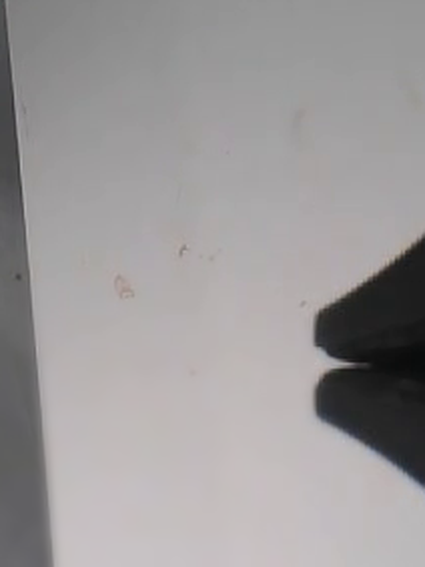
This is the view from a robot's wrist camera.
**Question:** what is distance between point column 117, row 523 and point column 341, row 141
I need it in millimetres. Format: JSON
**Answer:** {"value_mm": 291}

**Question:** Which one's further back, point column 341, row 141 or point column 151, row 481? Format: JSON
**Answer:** {"value": "point column 151, row 481"}

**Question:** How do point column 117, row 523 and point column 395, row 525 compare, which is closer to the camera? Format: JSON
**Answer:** {"value": "point column 395, row 525"}

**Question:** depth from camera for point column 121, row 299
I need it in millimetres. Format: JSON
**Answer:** {"value_mm": 574}

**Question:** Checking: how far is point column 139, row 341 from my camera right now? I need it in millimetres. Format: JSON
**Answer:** {"value_mm": 558}

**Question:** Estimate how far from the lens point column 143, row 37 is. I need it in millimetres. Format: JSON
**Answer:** {"value_mm": 546}

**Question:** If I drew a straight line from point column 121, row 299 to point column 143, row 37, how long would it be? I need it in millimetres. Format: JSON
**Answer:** {"value_mm": 144}

